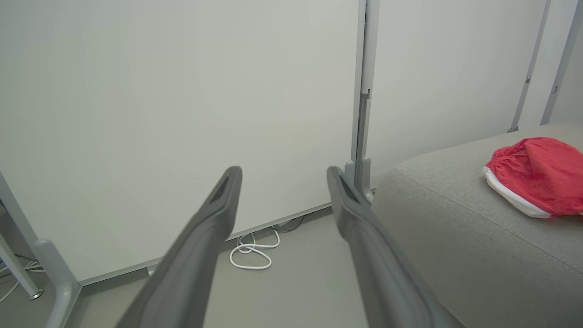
What depth would a depth sensor at the camera report for the surface at (125, 106)?
52.2 centimetres, roughly.
The surface at (479, 129) farther than the surface at (310, 186) by?
Just about 31.9 centimetres.
Estimate how far the surface at (490, 175) lies from the grey seat at (456, 218) in the physical scene.
11.0 centimetres or so.
